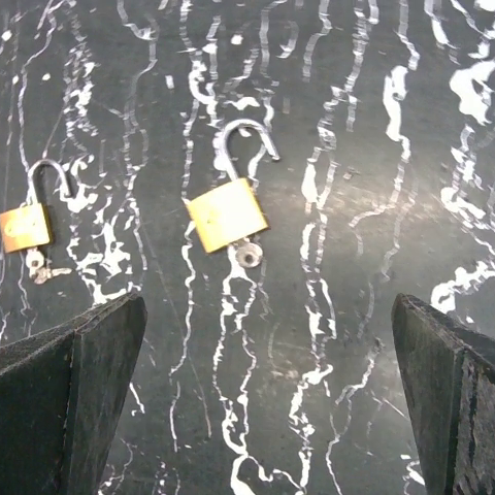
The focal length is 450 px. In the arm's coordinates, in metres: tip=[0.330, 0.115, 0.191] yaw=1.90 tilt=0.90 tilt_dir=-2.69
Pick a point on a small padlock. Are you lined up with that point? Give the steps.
Small padlock: at (25, 227)
Where the gripper would land, going straight down: (313, 280)
Offset right in the image ≈ -0.221 m
Offset up in the image ≈ 0.042 m
Image right, in the arm's axes = (cos(yaw), sin(yaw)) = (cos(1.90), sin(1.90)) = (-0.323, 0.946)
Image up, in the arm's axes = (-sin(yaw), cos(yaw)) = (-0.946, -0.323)
Move = offset right × image right + offset up × image up = -0.221 × (-0.323, 0.946) + 0.042 × (-0.946, -0.323) = (0.032, -0.223) m
Target = tip + move = (0.330, 0.115) + (0.032, -0.223) = (0.362, -0.108) m
Distance to move = √(0.032² + (-0.223)²) = 0.225 m
Lined up (within 0.02 m)? 0.225 ≥ 0.02, so no
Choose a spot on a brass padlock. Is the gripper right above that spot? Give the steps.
Brass padlock: at (225, 211)
Where the gripper would land, going straight down: (313, 280)
Offset right in the image ≈ -0.060 m
Offset up in the image ≈ 0.049 m
Image right, in the arm's axes = (cos(yaw), sin(yaw)) = (cos(1.90), sin(1.90)) = (-0.323, 0.946)
Image up, in the arm's axes = (-sin(yaw), cos(yaw)) = (-0.946, -0.323)
Move = offset right × image right + offset up × image up = -0.060 × (-0.323, 0.946) + 0.049 × (-0.946, -0.323) = (-0.027, -0.073) m
Target = tip + move = (0.330, 0.115) + (-0.027, -0.073) = (0.303, 0.042) m
Distance to move = √((-0.027)² + (-0.073)²) = 0.078 m
Lined up (within 0.02 m)? 0.078 ≥ 0.02, so no
